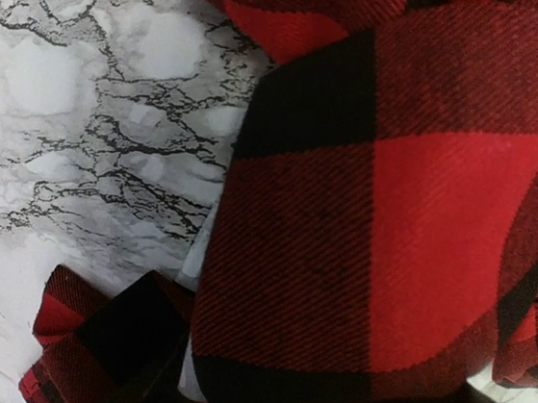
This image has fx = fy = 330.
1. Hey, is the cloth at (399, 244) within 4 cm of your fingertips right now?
No.
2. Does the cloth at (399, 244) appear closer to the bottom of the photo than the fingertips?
No.
